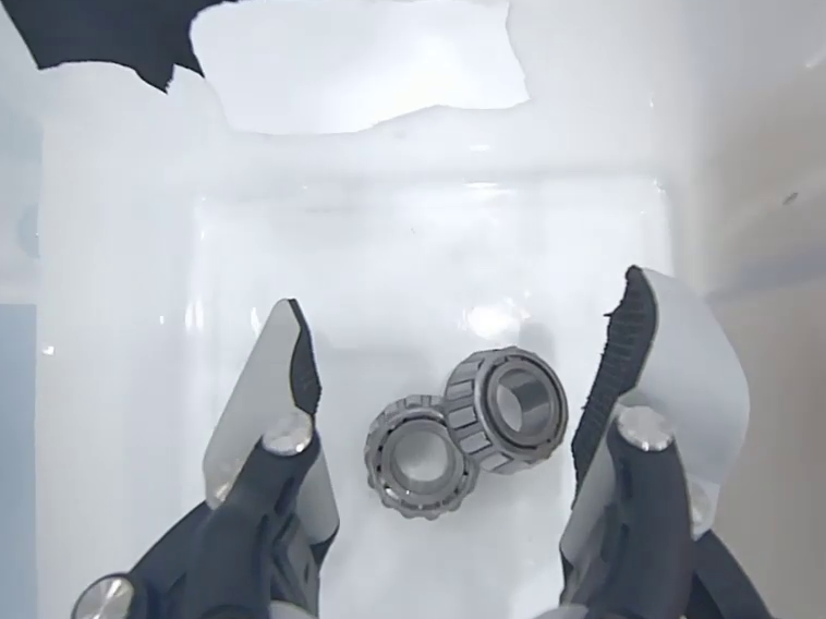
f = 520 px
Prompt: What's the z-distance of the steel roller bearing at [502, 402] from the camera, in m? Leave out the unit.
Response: 0.151

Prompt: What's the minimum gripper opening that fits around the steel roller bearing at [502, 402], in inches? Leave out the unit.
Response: 1.4

